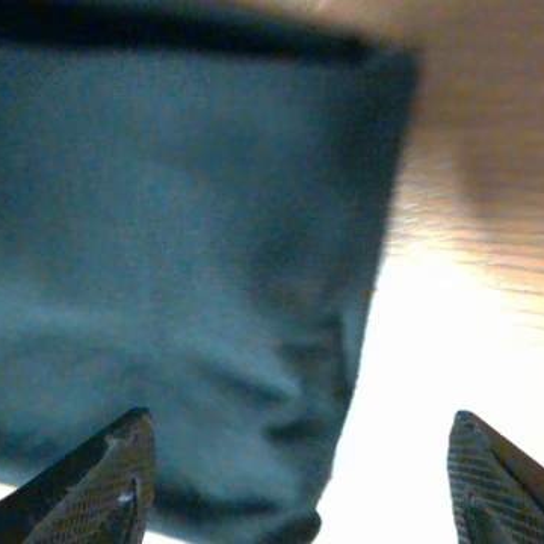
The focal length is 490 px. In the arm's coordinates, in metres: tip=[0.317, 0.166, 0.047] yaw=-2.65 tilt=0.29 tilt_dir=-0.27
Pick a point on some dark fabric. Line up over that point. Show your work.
Dark fabric: at (106, 197)
Where the gripper would land: (342, 343)
Error right in the picture ≈ -0.074 m
Error up in the picture ≈ 0.043 m
Picture right, in the arm's axes = (cos(yaw), sin(yaw)) = (cos(-2.65), sin(-2.65)) = (-0.882, -0.472)
Picture up, in the arm's axes = (-sin(yaw), cos(yaw)) = (0.472, -0.882)
Move = error right × picture right + error up × picture up = -0.074 × (-0.882, -0.472) + 0.043 × (0.472, -0.882) = (0.086, -0.003) m
Goal = tip + move = (0.317, 0.166) + (0.086, -0.003) = (0.403, 0.163) m
Distance to move = √(0.086² + (-0.003)²) = 0.086 m
Lined up already (within 0.02 m)? 0.086 ≥ 0.02, so no
